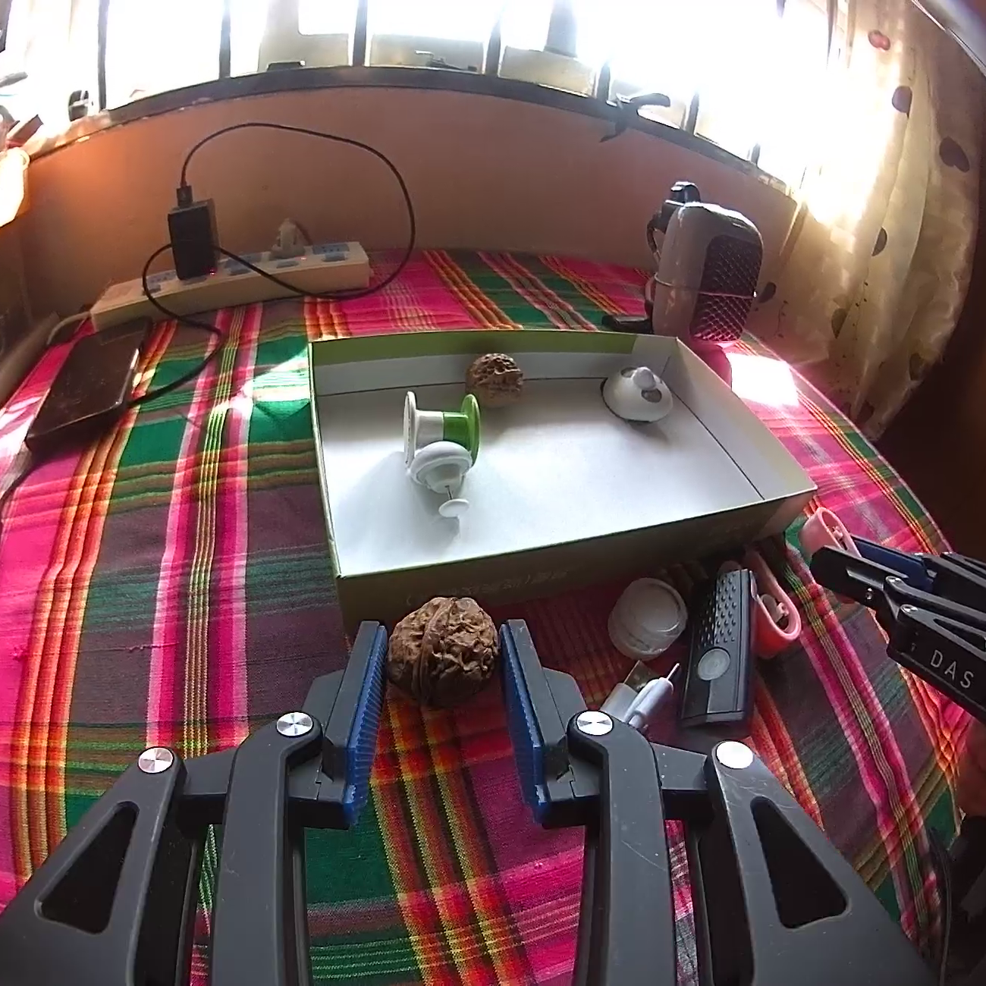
So between the walnut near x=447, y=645 and the shallow green-and-white box near x=577, y=494, which one is the smaller item in reality?
a) the shallow green-and-white box
b) the walnut
Answer:
b
With the walnut as the goal, is the required motion of the white cap near x=649, y=617 to the left or to the right in the image?
a) right
b) left
Answer:
b
The power strip doesn't move. Which direction in the frame, up or down, does the shallow green-and-white box near x=577, y=494 have to travel to reach it?
a) up
b) down
Answer:
a
State whether the power strip lies to the right or left of the white cap near x=649, y=617 as seen in the image.
a) right
b) left
Answer:
b
Relative to the power strip, which way is the shallow green-and-white box near x=577, y=494 in the photo: right or left?
a) right
b) left
Answer:
a
